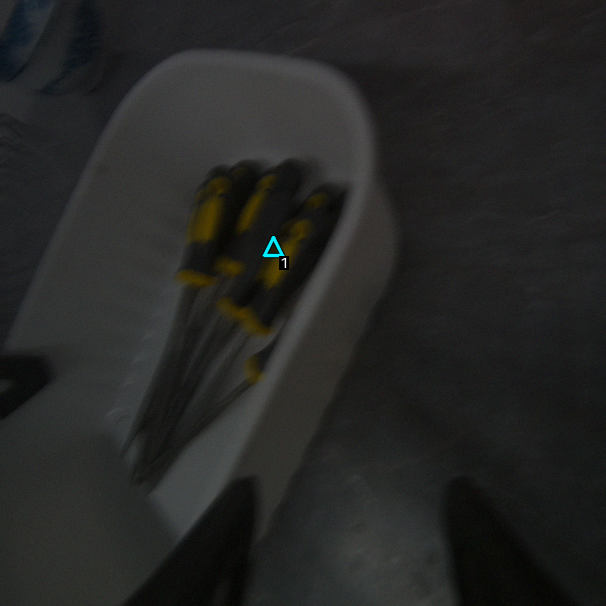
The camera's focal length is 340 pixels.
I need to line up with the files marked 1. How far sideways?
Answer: 1.4 inches to the left or so.
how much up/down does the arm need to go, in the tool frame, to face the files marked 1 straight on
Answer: Moving 1.6 inches up aligns it.
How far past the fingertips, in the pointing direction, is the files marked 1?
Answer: 3.2 inches forward.
